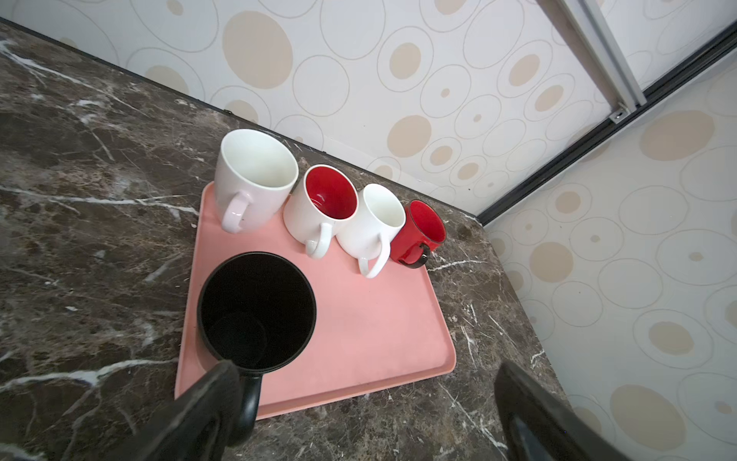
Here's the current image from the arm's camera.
Which of these two is farther away from the gripper's fingertips: the white-based mug at (257, 171) or the black mug at (257, 308)? -> white-based mug
Between the pink tray at (380, 344) and the handle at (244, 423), which sits farther from the robot's fingertips? -> pink tray
Which way, left or right, should the black mug at (257, 308) be dragged across the image to reach the red mug at (420, 236)? -> right
does moving the handle to the red mug at (420, 236) mean bringing it closer to the camera or farther from the camera? -> farther
